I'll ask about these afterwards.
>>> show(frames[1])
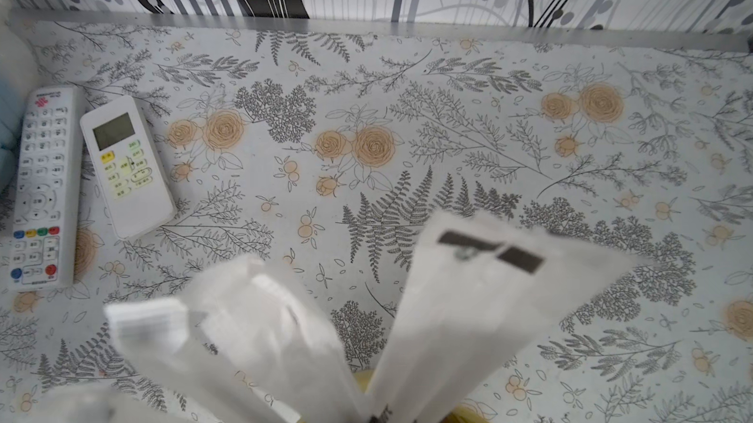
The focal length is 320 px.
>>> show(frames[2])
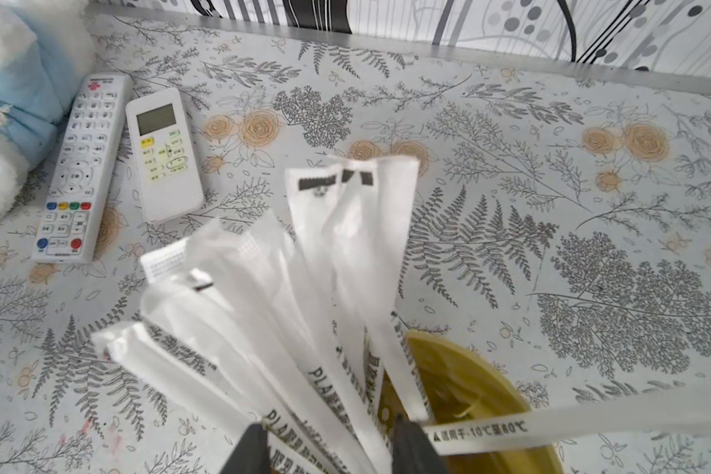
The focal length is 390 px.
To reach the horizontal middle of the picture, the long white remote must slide right.
